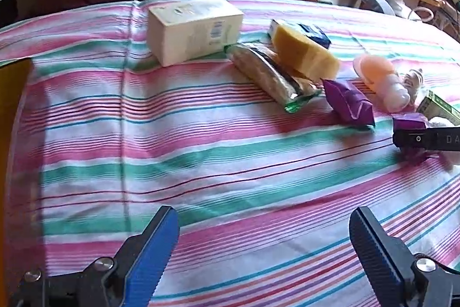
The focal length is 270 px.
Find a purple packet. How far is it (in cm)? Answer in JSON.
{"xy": [349, 102], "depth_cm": 24.7}
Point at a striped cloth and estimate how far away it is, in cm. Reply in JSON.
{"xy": [263, 305], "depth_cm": 14.3}
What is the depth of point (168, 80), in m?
0.255
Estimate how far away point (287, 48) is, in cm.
26.5
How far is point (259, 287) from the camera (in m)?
0.150
